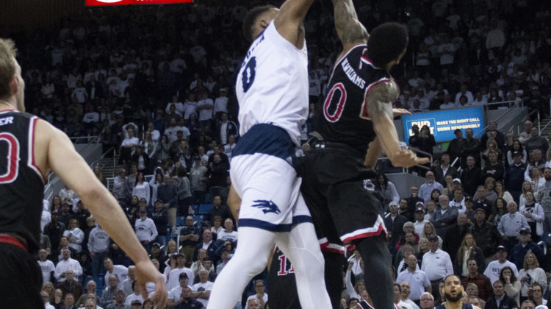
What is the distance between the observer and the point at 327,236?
209 inches

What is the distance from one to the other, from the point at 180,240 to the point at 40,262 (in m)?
3.14

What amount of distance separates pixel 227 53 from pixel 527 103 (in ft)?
36.6

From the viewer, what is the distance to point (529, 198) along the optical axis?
15820mm

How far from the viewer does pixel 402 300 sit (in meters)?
13.0

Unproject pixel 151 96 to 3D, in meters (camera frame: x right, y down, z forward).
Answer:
(-4.23, -1.97, 26.69)

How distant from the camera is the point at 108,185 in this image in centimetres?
2350

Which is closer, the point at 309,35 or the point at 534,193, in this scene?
the point at 534,193

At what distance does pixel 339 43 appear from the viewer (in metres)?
26.2

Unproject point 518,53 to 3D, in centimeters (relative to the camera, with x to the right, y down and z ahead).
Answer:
(712, -296, 2291)

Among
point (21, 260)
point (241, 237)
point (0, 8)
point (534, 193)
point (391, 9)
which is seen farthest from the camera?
point (0, 8)

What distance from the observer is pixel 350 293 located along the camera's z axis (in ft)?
48.0

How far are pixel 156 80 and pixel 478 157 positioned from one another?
1252cm

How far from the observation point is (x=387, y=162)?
67.4ft

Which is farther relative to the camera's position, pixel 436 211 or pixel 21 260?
pixel 436 211

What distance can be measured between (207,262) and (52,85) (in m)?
14.4

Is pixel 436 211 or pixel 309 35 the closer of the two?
pixel 436 211

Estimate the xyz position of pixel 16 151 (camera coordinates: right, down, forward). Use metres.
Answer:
(-1.12, -0.01, 3.37)

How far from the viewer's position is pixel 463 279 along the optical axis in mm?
14211

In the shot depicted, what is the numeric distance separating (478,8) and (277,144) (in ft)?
72.8

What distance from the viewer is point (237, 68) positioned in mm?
26375

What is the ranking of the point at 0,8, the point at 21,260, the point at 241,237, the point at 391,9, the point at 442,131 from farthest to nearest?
the point at 0,8 → the point at 391,9 → the point at 442,131 → the point at 241,237 → the point at 21,260

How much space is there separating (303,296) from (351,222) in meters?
0.56
